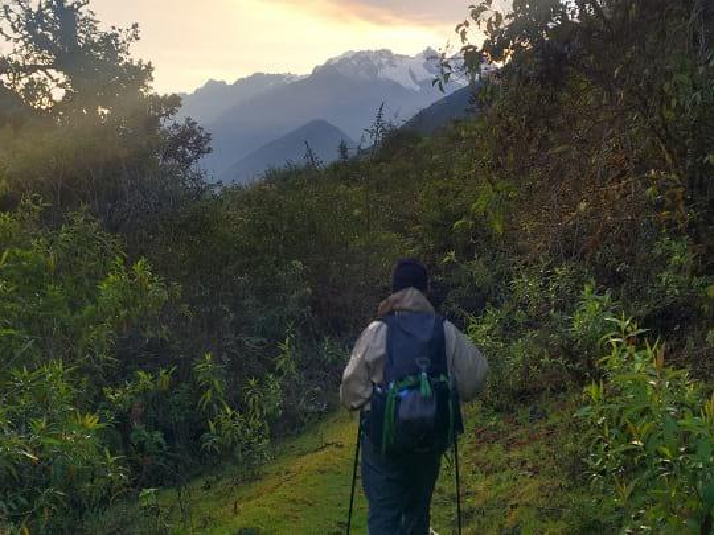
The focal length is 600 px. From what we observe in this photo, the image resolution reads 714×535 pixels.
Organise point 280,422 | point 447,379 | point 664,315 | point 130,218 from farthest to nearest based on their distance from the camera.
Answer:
point 130,218, point 280,422, point 664,315, point 447,379

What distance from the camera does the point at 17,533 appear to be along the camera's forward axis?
3.28 metres

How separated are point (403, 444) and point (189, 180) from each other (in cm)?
1660

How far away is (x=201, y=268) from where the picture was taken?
474 inches

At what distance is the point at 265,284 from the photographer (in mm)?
12144

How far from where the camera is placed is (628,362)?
4.14 metres

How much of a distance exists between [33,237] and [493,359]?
19.6 ft

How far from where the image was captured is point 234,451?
798cm

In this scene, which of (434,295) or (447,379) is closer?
(447,379)

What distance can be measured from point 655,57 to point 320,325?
8398mm

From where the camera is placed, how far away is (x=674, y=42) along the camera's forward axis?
17.0ft

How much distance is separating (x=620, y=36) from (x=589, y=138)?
0.97m

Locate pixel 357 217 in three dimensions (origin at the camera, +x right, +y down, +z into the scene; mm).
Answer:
(10, -1160, 13984)

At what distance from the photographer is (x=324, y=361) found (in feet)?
36.5

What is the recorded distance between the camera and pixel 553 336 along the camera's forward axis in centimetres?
684

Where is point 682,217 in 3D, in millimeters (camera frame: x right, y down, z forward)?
(3129, -482, 5908)

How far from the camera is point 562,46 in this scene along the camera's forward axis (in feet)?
18.4

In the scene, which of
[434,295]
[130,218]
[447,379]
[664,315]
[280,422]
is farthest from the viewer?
[130,218]

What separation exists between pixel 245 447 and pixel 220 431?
2.29ft

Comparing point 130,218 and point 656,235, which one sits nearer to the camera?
point 656,235

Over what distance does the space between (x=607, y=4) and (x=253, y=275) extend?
832 cm

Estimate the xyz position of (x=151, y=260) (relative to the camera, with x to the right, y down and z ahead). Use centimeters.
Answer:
(-409, -13, 1189)
